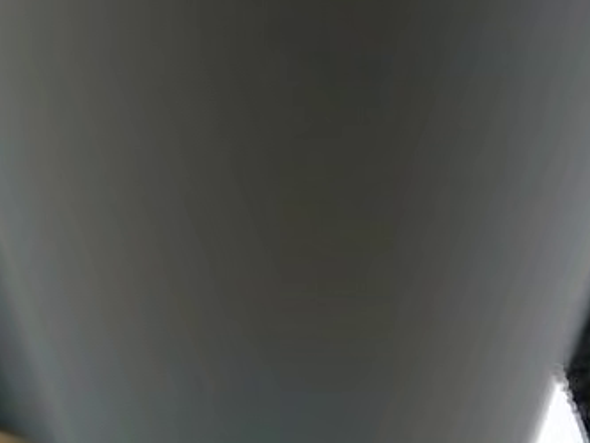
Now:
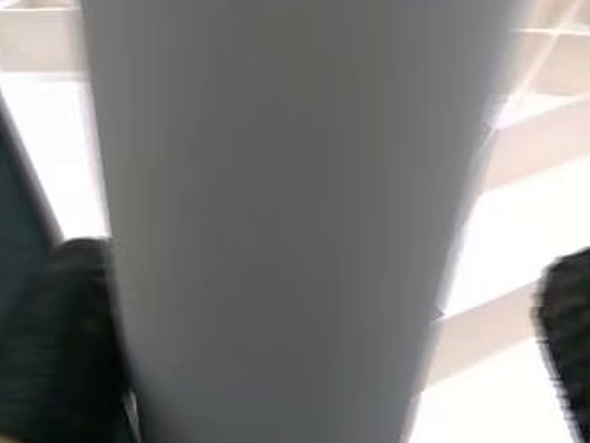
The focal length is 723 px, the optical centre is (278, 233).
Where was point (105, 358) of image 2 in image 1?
on the gripper
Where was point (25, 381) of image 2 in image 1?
on the gripper
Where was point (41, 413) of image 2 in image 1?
on the gripper
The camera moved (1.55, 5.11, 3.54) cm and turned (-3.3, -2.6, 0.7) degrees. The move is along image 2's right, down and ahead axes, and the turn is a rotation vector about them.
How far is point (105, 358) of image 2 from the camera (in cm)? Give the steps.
In image 1: it moves with the camera, so can't triangulate
Depth by eye ~ 7.2 cm
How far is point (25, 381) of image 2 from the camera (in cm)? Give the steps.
In image 1: it moves with the camera, so can't triangulate
Depth by eye ~ 6.4 cm
